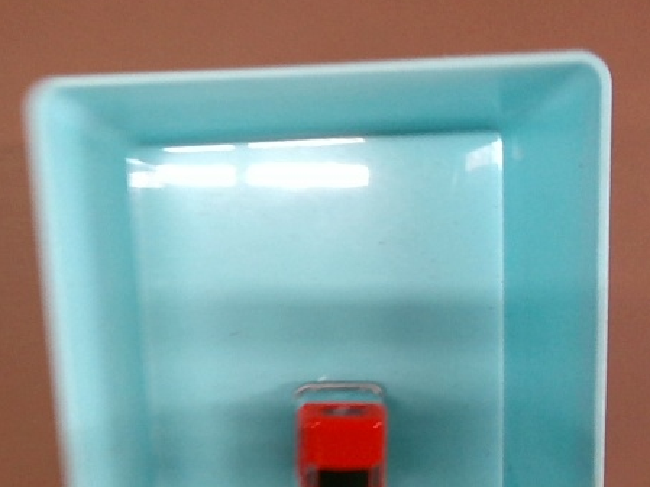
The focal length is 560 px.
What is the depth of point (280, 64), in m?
0.322
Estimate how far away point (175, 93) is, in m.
0.237
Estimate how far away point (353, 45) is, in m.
0.321
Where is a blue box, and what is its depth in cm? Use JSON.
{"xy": [258, 232], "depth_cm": 33.4}
